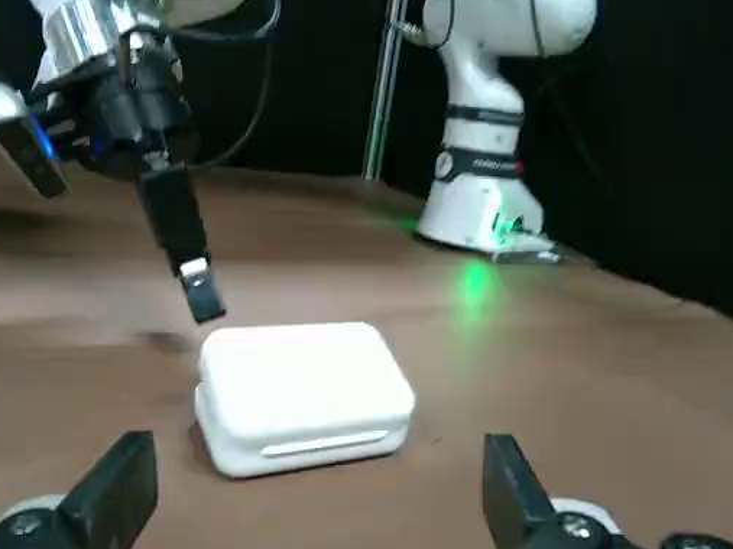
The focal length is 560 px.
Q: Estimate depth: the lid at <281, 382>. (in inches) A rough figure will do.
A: approx. 11 inches
